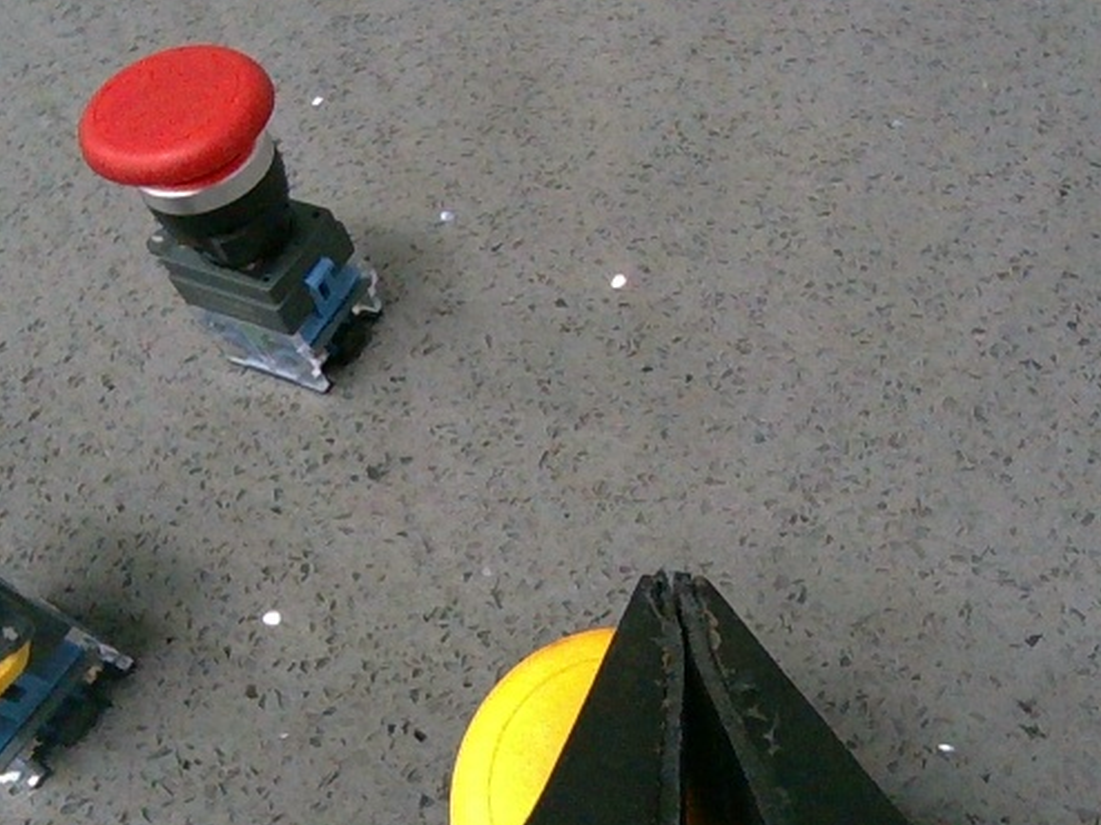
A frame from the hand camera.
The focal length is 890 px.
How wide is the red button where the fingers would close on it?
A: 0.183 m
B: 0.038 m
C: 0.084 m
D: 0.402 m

B

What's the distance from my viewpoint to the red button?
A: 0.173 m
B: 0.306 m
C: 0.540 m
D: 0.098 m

A

